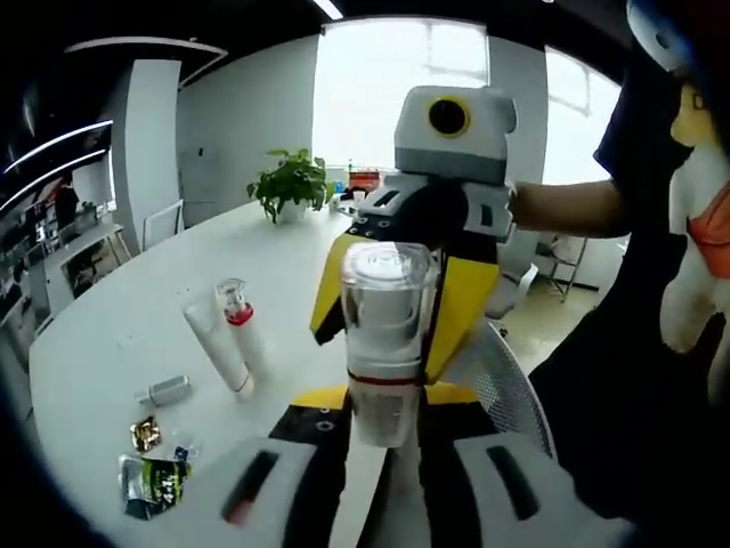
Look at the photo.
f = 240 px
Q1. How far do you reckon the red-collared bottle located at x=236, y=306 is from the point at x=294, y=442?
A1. 26.8 cm

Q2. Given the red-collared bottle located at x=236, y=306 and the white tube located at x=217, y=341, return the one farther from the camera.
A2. The red-collared bottle

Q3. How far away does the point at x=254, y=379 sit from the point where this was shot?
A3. 33.7 cm

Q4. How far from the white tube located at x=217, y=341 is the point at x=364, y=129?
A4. 247.5 cm

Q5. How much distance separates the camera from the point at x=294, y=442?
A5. 6.2 cm

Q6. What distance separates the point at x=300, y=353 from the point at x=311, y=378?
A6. 6.1 cm

